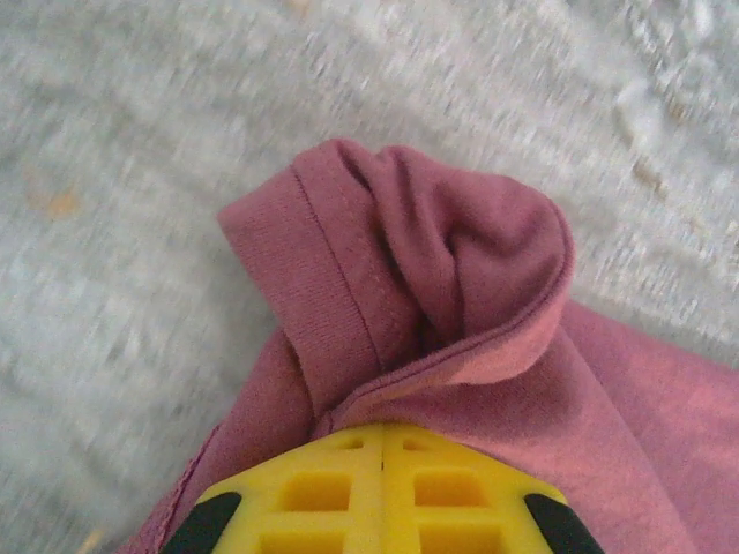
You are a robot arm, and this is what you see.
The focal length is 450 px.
<question>how far between the spot at pixel (612, 107) and the spot at pixel (215, 362)
Answer in millimeters. No need to be exact.</question>
<answer>My estimate is 109 millimeters.</answer>
<question>What distance separates the spot at pixel (195, 360) from the camera? Answer in millimeters. No need to be exact.</question>
<answer>91 millimeters from the camera.</answer>
<question>Which is further into the scene, the spot at pixel (612, 107) or the spot at pixel (331, 181)?</question>
<answer>The spot at pixel (612, 107) is the farther one.</answer>
<question>Can you tell how far the spot at pixel (215, 362) is from the camera? Answer in millimeters. No need to be exact.</question>
<answer>Around 92 millimeters.</answer>
<question>The spot at pixel (380, 68) is how far from the camera? Answer in millimeters. No need to be exact.</question>
<answer>Somewhere near 99 millimeters.</answer>
<question>Tell me how far into the scene the spot at pixel (232, 244) sits, measured from the camera. Answer in millimeters. No need to be exact.</question>
<answer>Close to 88 millimeters.</answer>
